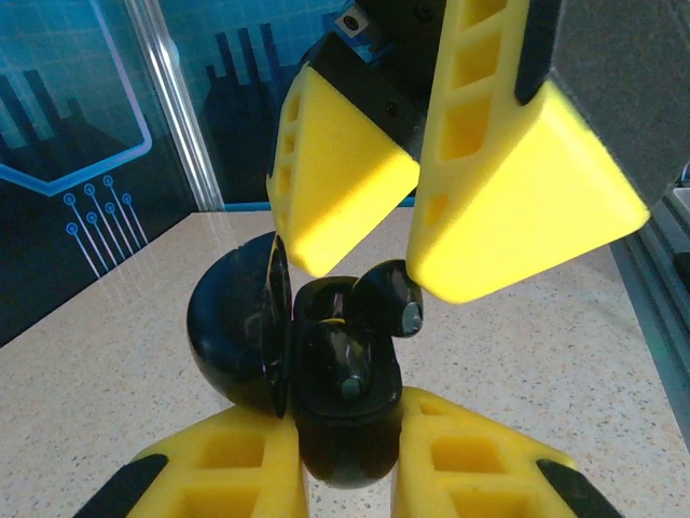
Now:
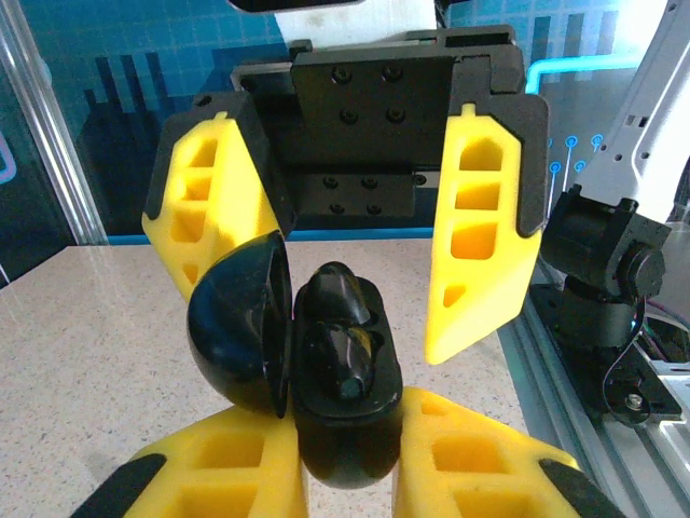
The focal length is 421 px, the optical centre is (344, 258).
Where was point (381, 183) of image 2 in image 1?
moved
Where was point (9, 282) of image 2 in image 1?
[147, 242]
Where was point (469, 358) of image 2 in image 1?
[597, 329]
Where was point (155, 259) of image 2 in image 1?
[266, 223]
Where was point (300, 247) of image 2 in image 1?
[406, 213]
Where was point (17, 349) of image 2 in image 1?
[156, 299]
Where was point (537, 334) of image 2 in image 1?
[684, 308]
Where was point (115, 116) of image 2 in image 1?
[232, 88]
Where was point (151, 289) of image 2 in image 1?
hidden
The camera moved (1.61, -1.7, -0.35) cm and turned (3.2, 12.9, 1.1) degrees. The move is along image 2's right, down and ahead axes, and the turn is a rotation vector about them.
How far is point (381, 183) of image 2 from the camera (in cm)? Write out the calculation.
In image 1: it moved, so can't triangulate
Depth ≈ 16.3 cm
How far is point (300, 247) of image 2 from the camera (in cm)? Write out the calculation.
In image 1: (406, 213)
Lens distortion: small
With the camera's turn undone = (406, 213) rotated by (-3.2, -12.9, -1.1) degrees = (310, 237)
Shift in x = 310 - 300 = 10 px
Pixels from centre = 310 - 344 = -34 px
Depth = (focal length × move right - pixels from centre × move ahead) / shift = (421 × 1.61 - (-34) × (-0.35)) / 10 = (677.81 - 11.9) / 10 = 665.91 / 10 = 66.6 cm
